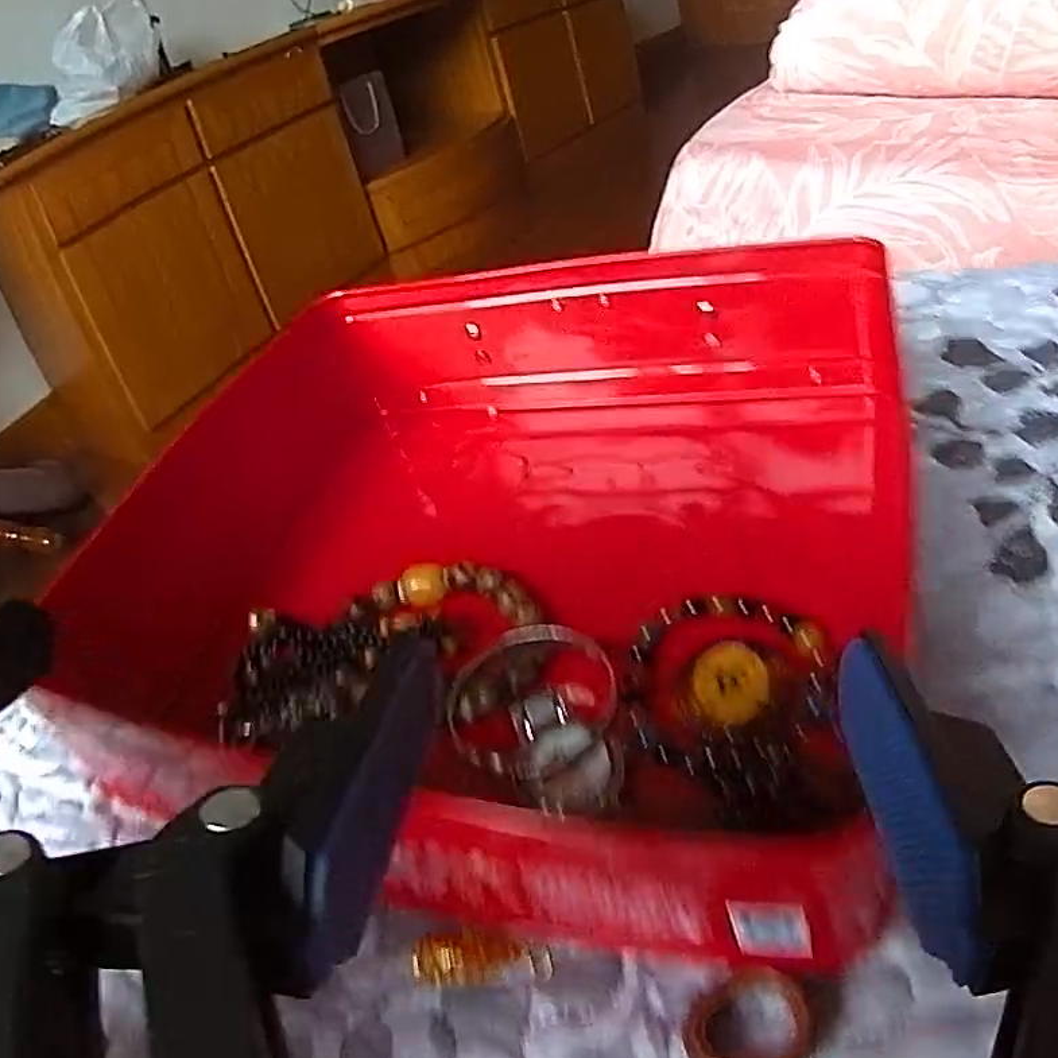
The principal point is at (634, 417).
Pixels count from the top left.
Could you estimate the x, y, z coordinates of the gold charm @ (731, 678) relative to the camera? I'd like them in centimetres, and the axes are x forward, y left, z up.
(21.3, -2.5, -6.6)
